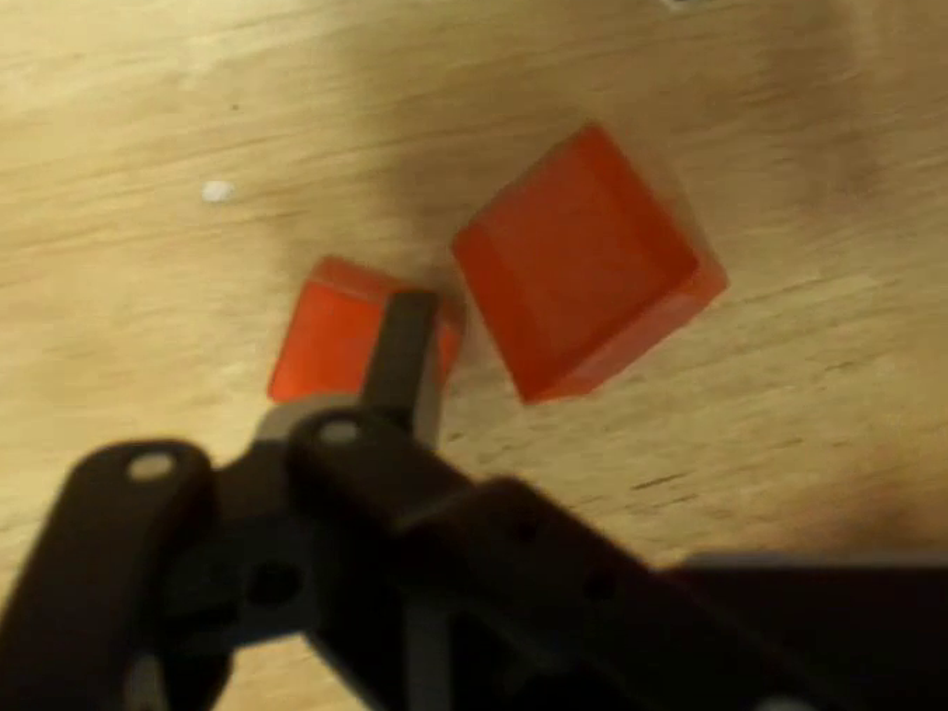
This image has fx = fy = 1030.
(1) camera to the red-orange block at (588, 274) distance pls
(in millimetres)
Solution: ~188 mm
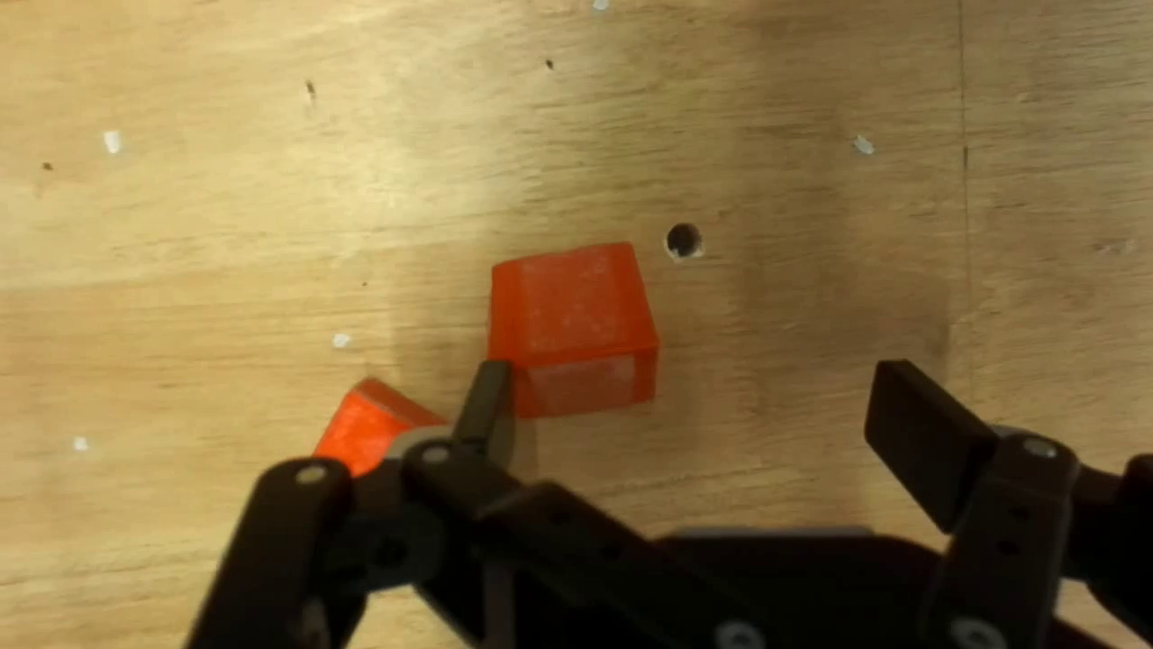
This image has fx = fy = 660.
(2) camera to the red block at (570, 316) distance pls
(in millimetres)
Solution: ~162 mm
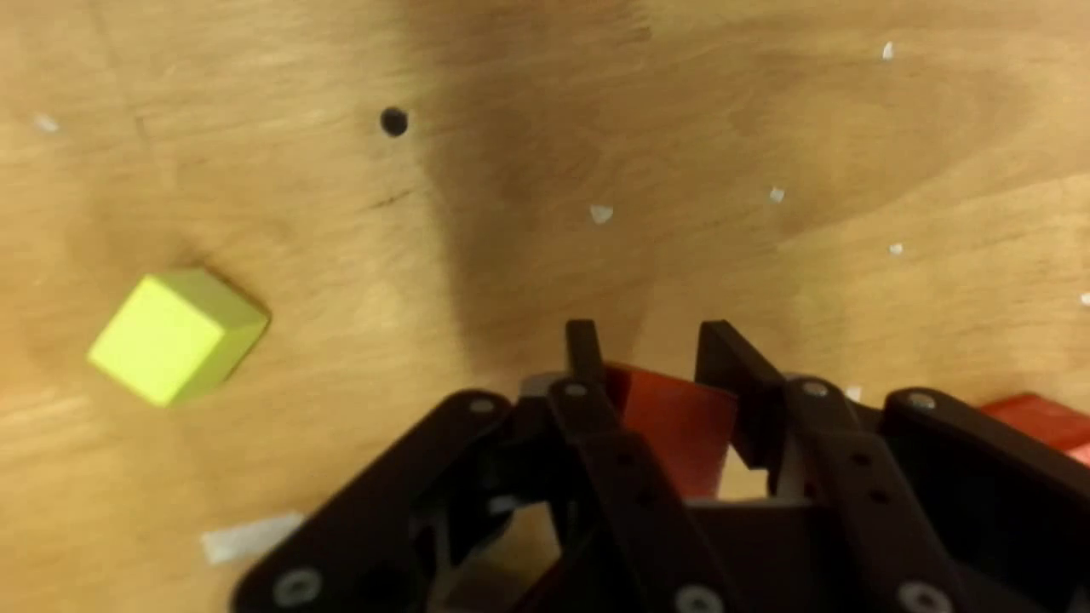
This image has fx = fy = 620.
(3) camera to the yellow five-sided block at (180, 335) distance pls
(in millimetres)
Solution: ~190 mm
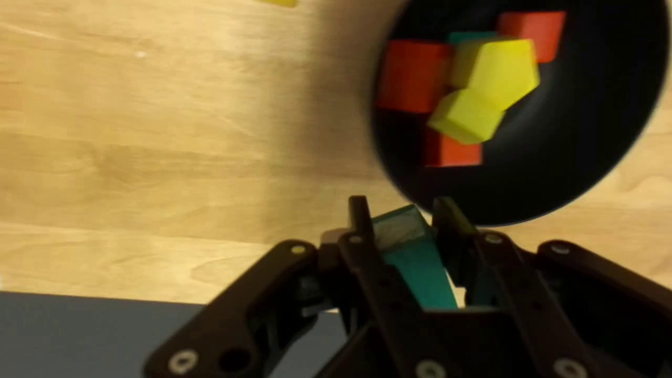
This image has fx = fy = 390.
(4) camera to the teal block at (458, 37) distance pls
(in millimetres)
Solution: ~239 mm
